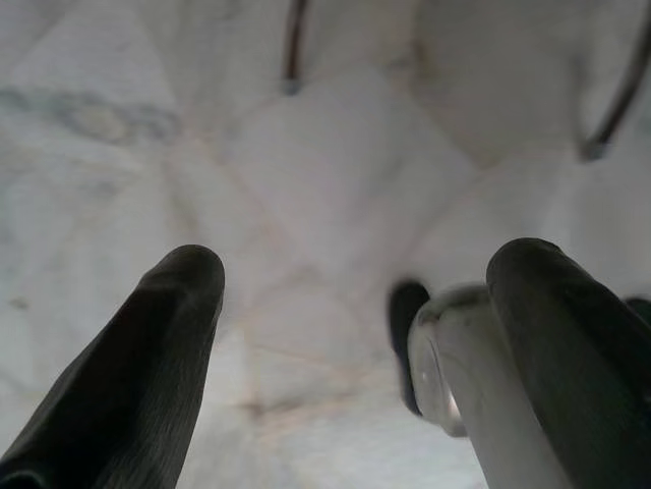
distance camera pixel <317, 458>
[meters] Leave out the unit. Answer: 0.621
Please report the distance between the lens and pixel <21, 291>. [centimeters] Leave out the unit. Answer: 74.0
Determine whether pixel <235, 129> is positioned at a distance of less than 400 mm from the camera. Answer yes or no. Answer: no
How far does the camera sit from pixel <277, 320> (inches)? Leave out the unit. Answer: 25.1
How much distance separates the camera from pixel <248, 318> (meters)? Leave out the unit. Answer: 0.643
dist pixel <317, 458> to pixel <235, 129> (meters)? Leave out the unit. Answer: 0.515
